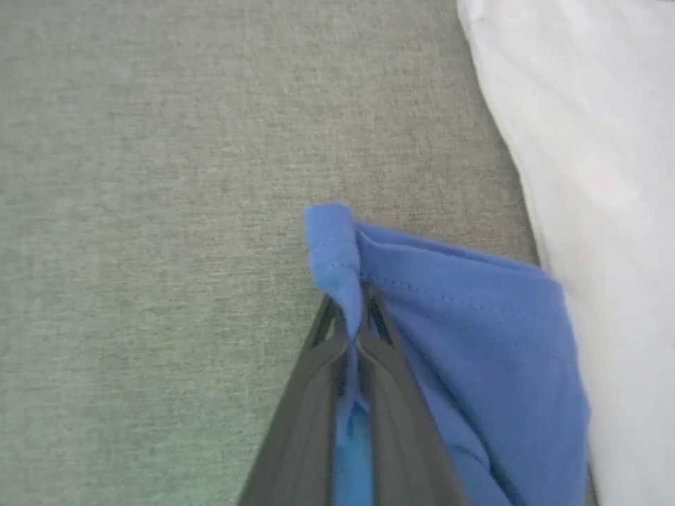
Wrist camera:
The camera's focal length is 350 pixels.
- farther item, the point at <474, 57> vs the point at <601, 467>: point at <474, 57>
- farther item, the point at <465, 24> vs the point at <640, 374>: point at <465, 24>
- estimated 3D distance, the point at <162, 278> to the point at <640, 374> (centimeters): 17.5
- camera depth of the point at <623, 366> (centimeters): 11.7
- the point at <162, 278> depth value (centimeters): 12.6
